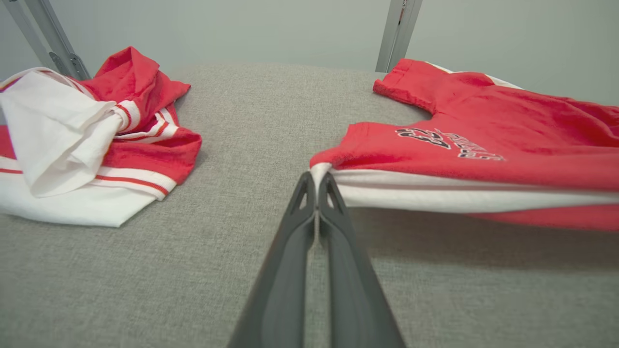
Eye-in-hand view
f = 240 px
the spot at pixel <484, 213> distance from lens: 0.103m
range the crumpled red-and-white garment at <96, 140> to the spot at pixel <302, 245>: 0.194m
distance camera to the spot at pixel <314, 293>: 0.133m
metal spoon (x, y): can't see any metal spoon
